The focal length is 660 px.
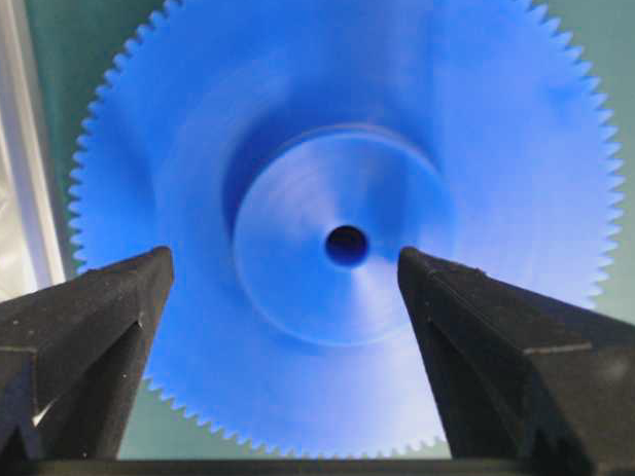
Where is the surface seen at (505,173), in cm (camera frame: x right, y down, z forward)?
(5.4, -1.9, 18.8)

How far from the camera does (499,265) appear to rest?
198mm

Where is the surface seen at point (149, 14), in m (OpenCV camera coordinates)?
(-0.046, -0.061, 0.178)

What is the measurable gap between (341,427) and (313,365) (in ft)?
0.081

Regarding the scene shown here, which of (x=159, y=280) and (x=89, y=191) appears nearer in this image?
(x=159, y=280)

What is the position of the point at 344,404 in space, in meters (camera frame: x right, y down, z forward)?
(0.009, 0.054, 0.212)

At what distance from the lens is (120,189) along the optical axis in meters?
0.188

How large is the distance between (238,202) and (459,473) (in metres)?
0.123

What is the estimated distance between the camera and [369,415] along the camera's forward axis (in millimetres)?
214

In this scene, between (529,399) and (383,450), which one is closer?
(529,399)

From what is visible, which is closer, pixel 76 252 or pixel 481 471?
pixel 481 471

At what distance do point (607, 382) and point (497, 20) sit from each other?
116 mm

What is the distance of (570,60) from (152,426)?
0.175m

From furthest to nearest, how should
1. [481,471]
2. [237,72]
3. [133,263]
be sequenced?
[237,72] → [133,263] → [481,471]

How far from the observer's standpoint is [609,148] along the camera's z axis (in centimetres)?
18.8

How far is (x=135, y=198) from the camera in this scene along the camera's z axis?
0.621 feet

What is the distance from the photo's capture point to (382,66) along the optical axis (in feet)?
0.588

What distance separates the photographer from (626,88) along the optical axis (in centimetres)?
19.0

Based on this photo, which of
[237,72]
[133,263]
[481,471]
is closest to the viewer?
[481,471]

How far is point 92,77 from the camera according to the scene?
18.8cm

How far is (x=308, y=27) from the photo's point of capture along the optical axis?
176 millimetres

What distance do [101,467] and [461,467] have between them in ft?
0.146
